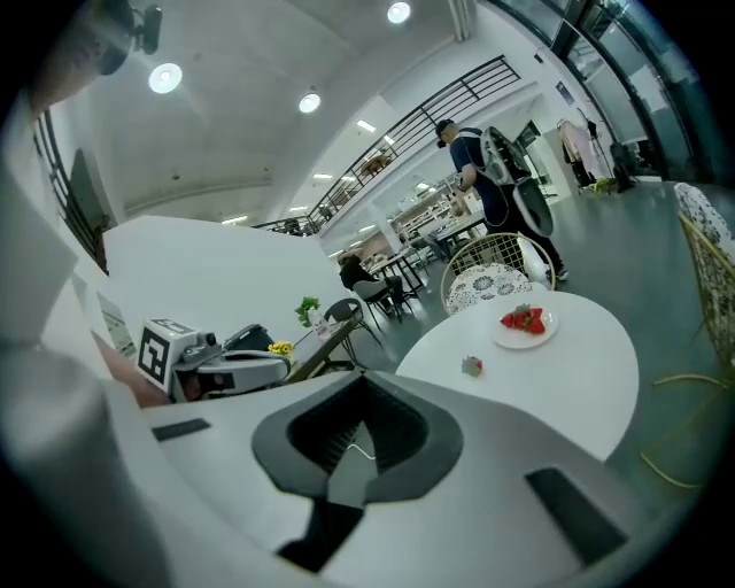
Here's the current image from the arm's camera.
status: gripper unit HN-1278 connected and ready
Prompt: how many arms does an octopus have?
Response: an octopus has eight arms.

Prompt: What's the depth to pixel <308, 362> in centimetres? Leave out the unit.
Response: 98

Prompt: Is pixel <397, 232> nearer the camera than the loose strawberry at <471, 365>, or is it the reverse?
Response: loose strawberry at <471, 365>

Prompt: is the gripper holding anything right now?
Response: no, the gripper is open and isn't holding anything.

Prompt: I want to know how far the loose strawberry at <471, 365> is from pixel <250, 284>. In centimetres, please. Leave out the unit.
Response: 317

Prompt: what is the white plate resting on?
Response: table

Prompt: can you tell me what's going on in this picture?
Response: a gripper is near a round white table with strawberries on it, in a big bright room with chairs and a few people in it.

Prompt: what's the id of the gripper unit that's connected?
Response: it's HN-1278

